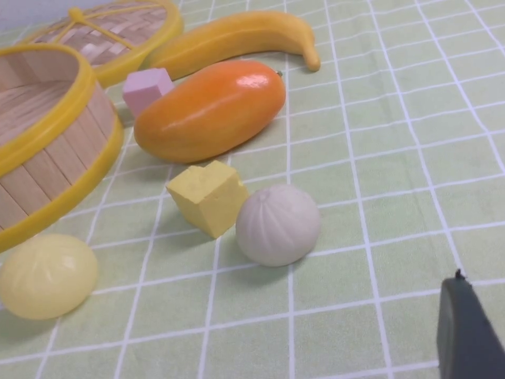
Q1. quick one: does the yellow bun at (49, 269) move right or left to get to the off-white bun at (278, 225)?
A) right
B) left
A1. A

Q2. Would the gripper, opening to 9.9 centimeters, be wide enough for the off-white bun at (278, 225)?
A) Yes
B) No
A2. A

